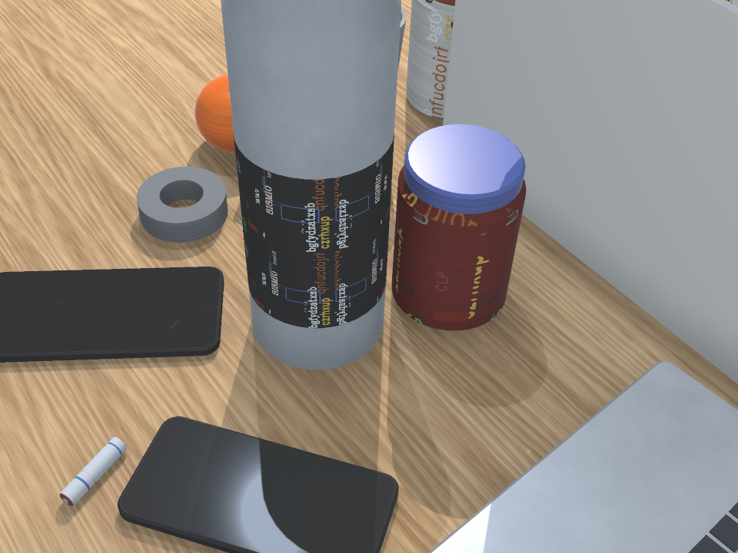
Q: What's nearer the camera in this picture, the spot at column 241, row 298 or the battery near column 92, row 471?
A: The battery near column 92, row 471.
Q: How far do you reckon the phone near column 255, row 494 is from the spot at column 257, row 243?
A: ~141mm.
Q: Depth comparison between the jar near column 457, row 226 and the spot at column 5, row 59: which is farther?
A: The spot at column 5, row 59.
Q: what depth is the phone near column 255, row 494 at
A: ~501mm.
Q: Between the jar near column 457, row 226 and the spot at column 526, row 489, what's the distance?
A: ~155mm.
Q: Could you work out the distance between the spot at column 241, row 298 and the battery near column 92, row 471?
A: ~161mm.
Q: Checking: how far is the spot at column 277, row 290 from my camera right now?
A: ~532mm.
